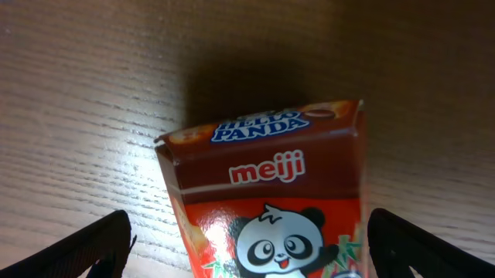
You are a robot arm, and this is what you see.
Compute the up-down displacement of the Hello Panda box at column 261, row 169 from the gripper's pointing axis in the gripper frame. (Unit: inches) up by 1.1 inches
How far left/right must the TCP travel to sit in line with the Hello Panda box? (Unit: inches) right by 0.2 inches
